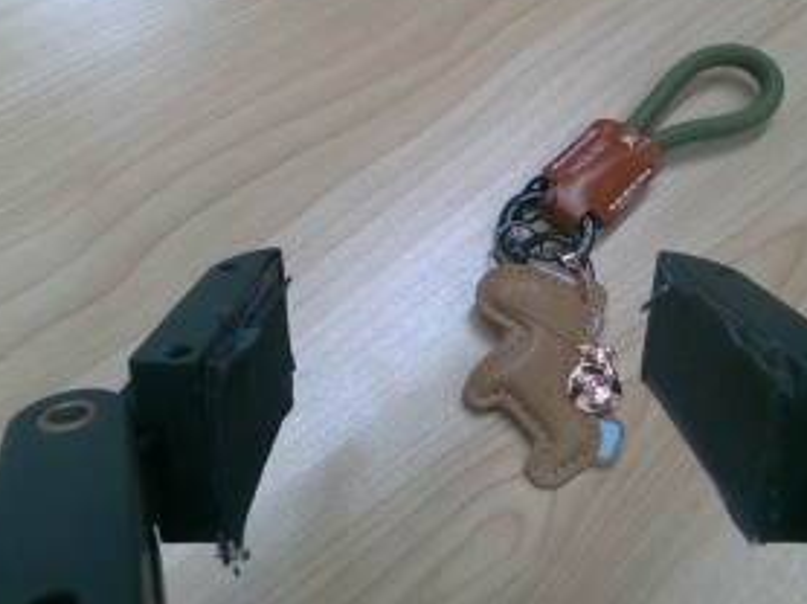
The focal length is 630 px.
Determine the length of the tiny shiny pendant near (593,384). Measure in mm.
about 18 mm
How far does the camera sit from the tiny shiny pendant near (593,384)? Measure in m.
about 0.163 m
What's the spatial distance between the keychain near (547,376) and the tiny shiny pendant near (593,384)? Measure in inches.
about 0.5 in
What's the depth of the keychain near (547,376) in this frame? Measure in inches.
about 6.3 in
